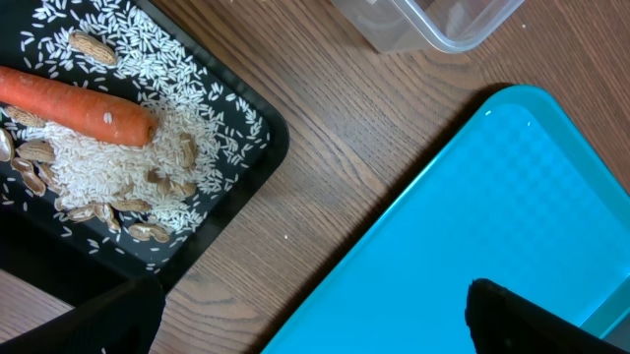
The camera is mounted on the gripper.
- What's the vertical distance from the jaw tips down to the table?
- around 16.9 centimetres
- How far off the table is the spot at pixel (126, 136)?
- around 3.2 centimetres
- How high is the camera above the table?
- around 25.3 centimetres
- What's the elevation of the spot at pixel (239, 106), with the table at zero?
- around 0.0 centimetres
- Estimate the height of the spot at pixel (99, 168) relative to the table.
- around 1.6 centimetres
